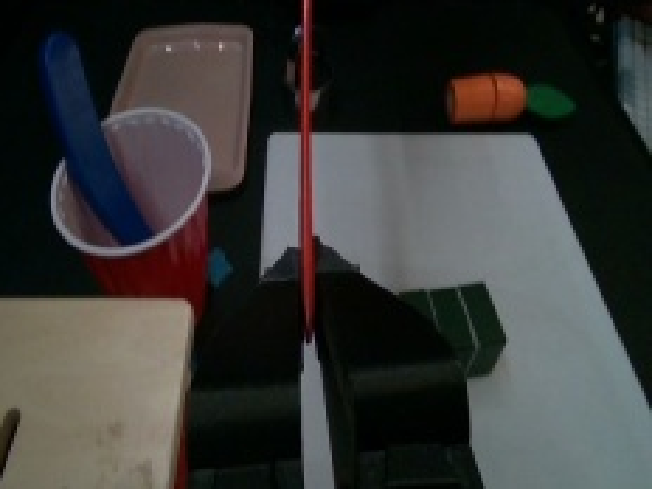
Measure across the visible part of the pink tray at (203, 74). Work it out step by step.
Real span ≈ 15.3 cm
Opposite edges: (113, 101), (248, 109)
Span in the image = sqrt((248 - 113)^2 + (109 - 101)^2) = 135 px
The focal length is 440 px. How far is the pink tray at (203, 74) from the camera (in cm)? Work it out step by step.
Distance = focal length * real span / span in the image = 440 * 15.3 / 135 = 49.9 cm
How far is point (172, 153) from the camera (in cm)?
33.7
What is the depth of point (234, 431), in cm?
7.0
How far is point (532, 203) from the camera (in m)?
0.41
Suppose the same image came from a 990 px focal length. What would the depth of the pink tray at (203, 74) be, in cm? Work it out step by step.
Distance = focal length * real span / span in the image = 990 * 15.3 / 135 = 112.2 cm
